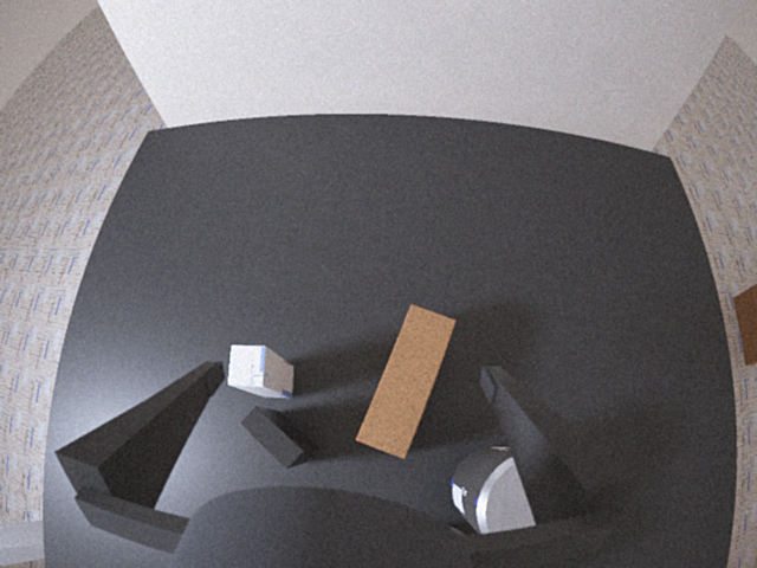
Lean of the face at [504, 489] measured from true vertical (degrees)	90
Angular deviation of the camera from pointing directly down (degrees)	23
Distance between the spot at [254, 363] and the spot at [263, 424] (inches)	2
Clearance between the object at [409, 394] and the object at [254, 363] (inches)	3
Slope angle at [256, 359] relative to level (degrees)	0
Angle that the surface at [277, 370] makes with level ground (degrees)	90
